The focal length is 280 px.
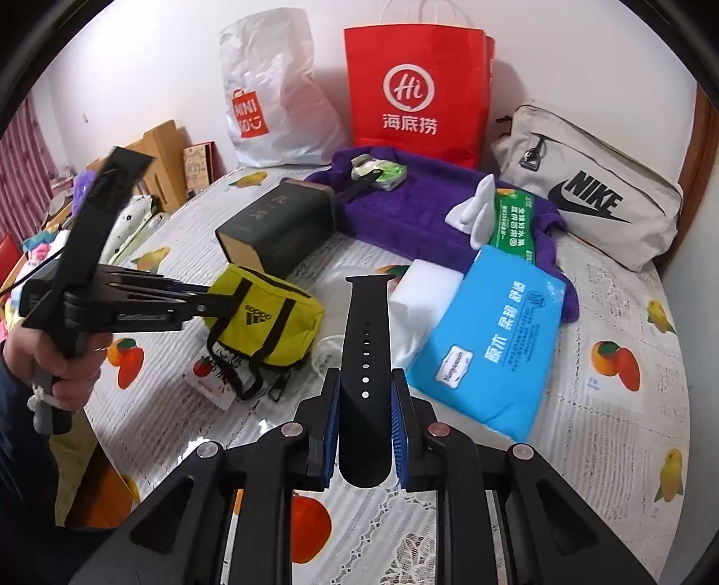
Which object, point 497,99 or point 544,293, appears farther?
point 497,99

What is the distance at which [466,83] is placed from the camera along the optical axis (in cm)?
28.6

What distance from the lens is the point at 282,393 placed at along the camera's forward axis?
20.8 centimetres

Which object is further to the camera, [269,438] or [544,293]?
[544,293]

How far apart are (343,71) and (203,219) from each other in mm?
421

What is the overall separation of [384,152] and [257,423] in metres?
0.445

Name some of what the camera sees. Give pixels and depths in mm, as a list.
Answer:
- black perforated rubber watch strap [366, 342]: 125 mm

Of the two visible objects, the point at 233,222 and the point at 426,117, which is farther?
the point at 426,117

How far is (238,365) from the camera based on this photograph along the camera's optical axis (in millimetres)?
219

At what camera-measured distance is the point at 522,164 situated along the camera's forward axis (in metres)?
0.332

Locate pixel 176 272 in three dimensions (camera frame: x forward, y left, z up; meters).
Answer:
(0.312, 0.256, 0.046)

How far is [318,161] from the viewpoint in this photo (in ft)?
1.515

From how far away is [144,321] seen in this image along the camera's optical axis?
0.121 meters

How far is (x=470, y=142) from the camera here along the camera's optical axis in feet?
1.169

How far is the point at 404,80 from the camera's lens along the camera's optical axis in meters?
0.322

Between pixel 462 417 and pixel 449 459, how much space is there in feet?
0.281

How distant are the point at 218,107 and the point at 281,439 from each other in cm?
91.3

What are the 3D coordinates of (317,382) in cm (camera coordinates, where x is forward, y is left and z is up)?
(21.4, 3.9, -6.1)
